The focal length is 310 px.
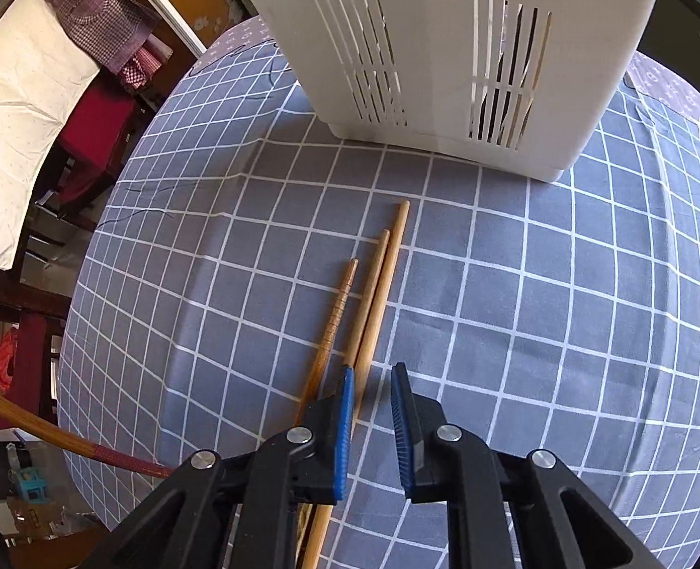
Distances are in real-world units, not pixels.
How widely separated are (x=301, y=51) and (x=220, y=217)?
11.0 centimetres

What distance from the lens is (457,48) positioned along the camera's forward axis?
77 mm

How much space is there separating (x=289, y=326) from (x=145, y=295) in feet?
0.398

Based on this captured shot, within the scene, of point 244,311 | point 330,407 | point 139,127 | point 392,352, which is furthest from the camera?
point 139,127

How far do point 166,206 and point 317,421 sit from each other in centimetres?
19.8

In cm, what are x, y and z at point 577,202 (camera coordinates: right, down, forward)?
(11.4, -4.3, 12.2)

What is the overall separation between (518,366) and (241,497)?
0.375ft

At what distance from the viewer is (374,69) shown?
10.2cm

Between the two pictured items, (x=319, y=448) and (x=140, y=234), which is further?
(x=140, y=234)

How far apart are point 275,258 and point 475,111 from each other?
118mm

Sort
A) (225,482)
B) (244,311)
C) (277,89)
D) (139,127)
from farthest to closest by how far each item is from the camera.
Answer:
(139,127) → (277,89) → (244,311) → (225,482)

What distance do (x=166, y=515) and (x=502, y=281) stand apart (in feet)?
0.476

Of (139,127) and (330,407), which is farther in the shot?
(139,127)

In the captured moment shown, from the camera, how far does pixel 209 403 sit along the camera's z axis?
0.149m

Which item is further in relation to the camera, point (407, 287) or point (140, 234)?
point (140, 234)

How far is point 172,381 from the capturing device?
0.158 m

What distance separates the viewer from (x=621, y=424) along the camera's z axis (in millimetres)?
91

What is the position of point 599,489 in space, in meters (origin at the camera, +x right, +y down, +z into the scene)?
(0.117, 0.096, 0.085)

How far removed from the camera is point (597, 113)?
0.237ft

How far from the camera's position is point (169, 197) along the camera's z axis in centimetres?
20.0

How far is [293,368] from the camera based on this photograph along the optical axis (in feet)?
0.461

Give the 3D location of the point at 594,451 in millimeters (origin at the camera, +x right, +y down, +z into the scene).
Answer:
(111, 75, 92)

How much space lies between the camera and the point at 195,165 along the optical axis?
200mm
